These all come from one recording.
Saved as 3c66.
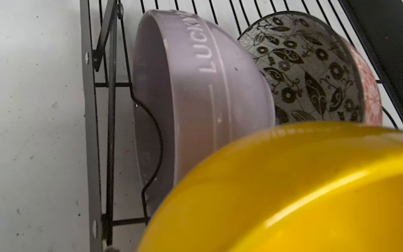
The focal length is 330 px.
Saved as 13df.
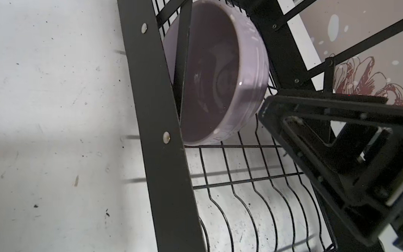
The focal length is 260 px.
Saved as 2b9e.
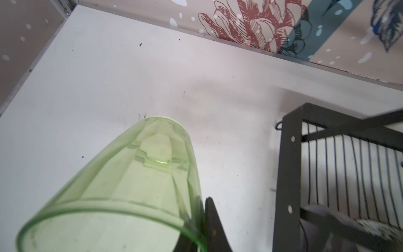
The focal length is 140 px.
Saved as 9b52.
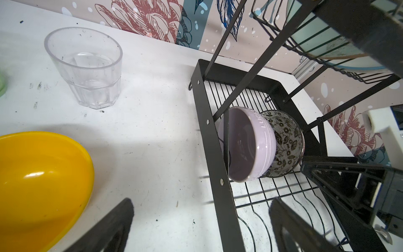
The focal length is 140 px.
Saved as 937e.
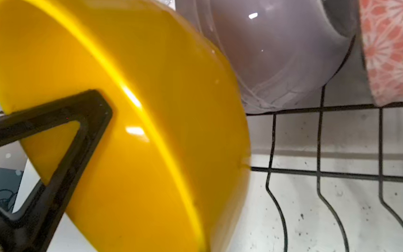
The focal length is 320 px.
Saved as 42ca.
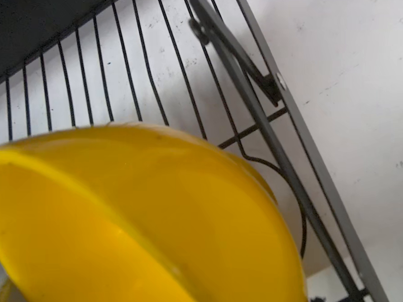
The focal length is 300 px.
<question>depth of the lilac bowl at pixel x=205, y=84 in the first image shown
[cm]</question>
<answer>14</answer>
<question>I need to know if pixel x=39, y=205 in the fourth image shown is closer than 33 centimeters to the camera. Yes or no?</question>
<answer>Yes.</answer>
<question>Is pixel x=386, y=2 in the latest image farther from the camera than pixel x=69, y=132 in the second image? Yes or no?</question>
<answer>No.</answer>
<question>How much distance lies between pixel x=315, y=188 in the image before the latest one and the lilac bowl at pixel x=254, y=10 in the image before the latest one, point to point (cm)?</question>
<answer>12</answer>
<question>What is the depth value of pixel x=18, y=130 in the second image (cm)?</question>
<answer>17</answer>
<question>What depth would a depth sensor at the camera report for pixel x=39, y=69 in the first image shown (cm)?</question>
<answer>24</answer>
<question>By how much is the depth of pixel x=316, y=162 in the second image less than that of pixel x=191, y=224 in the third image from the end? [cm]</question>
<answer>5</answer>
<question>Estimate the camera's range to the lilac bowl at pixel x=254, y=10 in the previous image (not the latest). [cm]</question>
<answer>14</answer>
